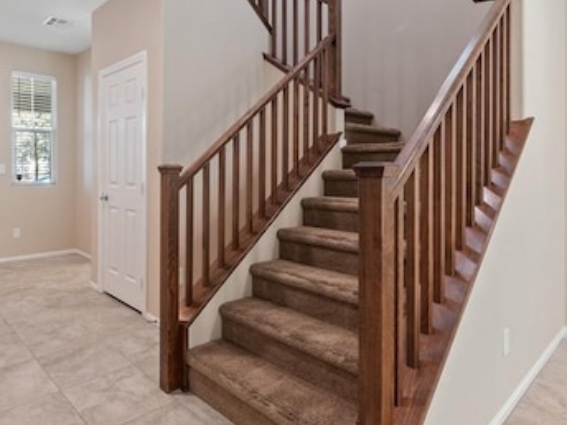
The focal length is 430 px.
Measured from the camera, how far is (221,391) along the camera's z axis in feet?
6.89

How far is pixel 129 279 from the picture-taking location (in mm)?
3480

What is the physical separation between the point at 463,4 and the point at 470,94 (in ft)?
7.55

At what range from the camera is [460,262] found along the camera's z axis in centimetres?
204

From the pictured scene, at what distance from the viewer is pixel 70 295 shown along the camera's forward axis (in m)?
3.65

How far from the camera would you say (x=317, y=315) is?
239 cm

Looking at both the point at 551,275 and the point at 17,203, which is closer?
the point at 551,275

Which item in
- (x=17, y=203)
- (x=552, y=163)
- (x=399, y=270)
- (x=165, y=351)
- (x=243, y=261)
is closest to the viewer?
(x=399, y=270)

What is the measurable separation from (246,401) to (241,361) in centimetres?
30

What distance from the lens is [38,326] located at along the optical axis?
291 cm

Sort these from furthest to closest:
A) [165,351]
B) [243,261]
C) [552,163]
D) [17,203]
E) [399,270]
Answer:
[17,203]
[552,163]
[243,261]
[165,351]
[399,270]

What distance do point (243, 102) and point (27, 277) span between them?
2.87m

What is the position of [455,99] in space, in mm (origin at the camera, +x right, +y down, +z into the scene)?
(669, -472, 1931)

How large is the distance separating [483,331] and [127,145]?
8.89 feet

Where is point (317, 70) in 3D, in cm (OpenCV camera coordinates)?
(22, -109, 332)

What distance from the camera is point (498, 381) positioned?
2.31m

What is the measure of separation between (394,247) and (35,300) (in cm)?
323

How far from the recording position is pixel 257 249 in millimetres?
2758

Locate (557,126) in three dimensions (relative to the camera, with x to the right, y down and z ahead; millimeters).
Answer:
(1715, -589, 3250)

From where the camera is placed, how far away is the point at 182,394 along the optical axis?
225cm

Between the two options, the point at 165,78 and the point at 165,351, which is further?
the point at 165,78

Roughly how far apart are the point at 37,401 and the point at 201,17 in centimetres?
279
